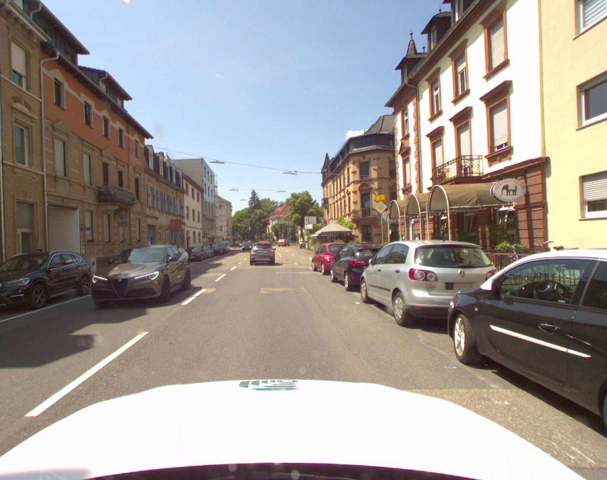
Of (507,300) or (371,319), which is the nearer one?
(507,300)

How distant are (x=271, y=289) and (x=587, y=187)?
1001cm

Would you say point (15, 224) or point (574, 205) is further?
point (15, 224)

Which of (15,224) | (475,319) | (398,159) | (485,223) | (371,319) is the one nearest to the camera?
(475,319)

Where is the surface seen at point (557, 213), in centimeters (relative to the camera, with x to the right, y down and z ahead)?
(824, -86, 1301)

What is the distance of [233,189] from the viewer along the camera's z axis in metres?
49.9

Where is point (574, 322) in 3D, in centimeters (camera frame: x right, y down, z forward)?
(212, 65, 315)

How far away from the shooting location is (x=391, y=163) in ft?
134

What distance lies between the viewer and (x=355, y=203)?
4146 centimetres

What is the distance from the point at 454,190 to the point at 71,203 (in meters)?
18.0

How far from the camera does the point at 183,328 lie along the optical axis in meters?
6.42

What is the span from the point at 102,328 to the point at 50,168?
13.5 meters

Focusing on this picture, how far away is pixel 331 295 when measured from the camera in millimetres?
10634

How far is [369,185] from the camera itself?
40.5 metres

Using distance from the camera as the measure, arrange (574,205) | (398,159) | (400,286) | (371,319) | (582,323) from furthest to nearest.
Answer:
(398,159)
(574,205)
(371,319)
(400,286)
(582,323)

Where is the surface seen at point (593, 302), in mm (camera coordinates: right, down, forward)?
(2282, 494, 3186)

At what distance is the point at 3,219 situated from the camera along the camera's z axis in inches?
501

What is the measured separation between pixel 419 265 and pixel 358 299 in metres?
3.61

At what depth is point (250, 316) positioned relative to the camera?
747 cm

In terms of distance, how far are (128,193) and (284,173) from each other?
14321mm

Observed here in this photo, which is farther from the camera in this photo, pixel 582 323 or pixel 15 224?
pixel 15 224

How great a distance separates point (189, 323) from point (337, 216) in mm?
46999

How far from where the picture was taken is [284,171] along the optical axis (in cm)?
3278
